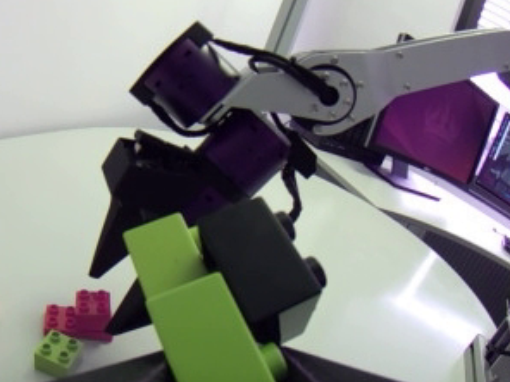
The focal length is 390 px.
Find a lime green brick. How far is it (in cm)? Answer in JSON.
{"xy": [221, 367], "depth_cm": 8.5}
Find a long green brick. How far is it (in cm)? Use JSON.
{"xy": [161, 243], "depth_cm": 12.0}
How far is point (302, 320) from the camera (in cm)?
11.2
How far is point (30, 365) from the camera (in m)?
0.280
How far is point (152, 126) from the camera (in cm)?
105.4
